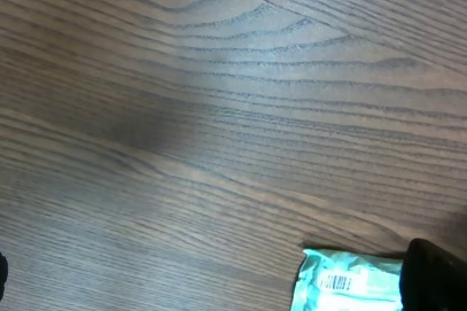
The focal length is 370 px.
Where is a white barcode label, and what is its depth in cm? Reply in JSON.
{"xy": [334, 281], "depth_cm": 29.8}
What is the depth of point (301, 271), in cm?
29.8
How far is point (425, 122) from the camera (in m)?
0.28
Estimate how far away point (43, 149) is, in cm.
26.1
